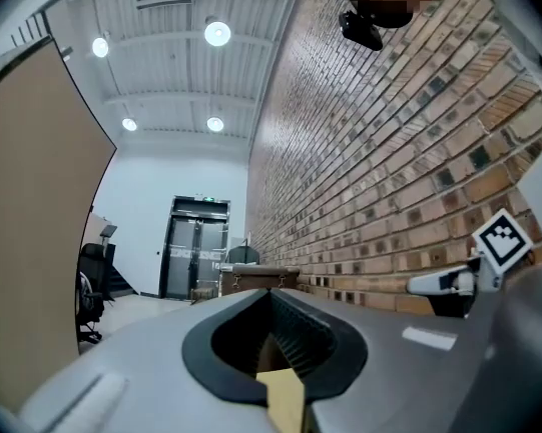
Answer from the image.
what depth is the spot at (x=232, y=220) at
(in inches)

172.0 in

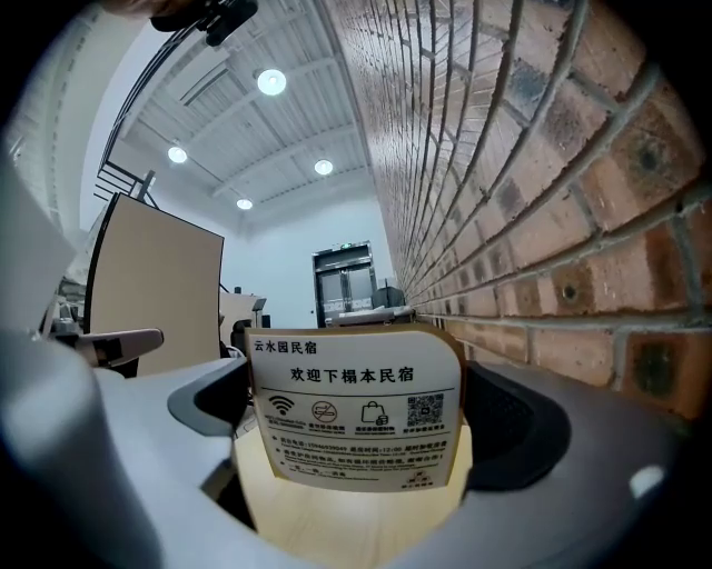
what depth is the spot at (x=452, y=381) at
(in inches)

2.6 in

